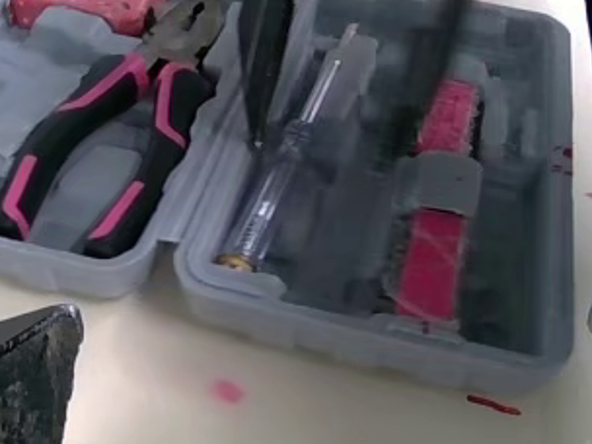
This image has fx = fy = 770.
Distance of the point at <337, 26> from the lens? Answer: About 13.7 in.
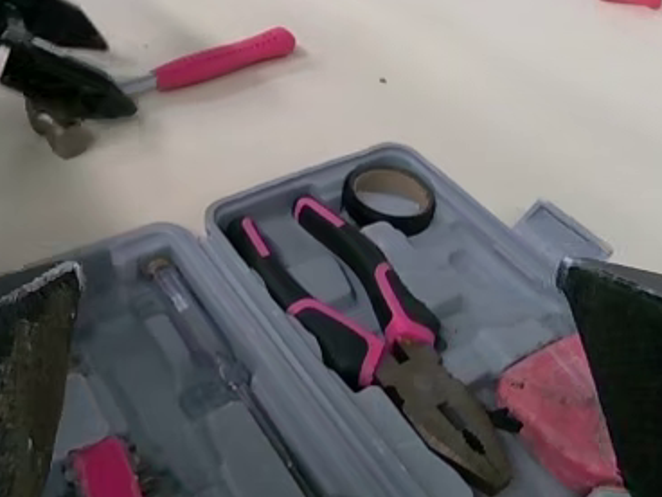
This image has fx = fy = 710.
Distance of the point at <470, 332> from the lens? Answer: About 11.8 in.
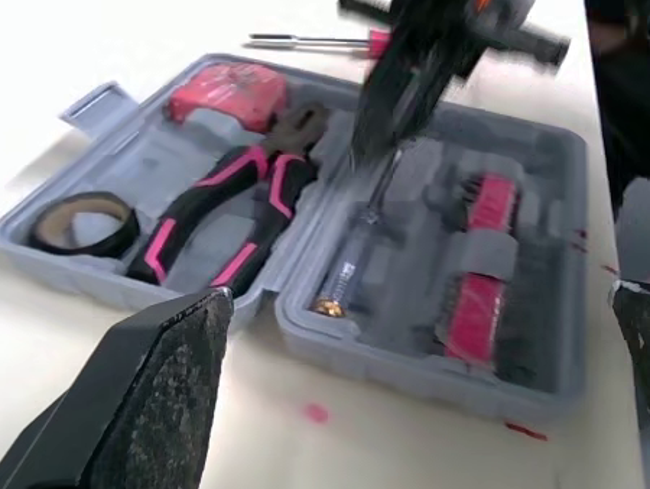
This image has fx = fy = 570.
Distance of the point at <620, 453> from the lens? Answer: About 8.0 in.
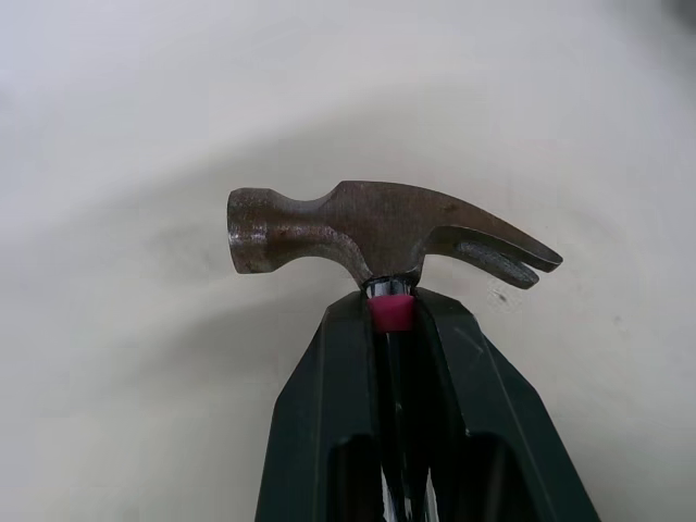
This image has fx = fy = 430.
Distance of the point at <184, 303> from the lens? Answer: About 5.2 in.
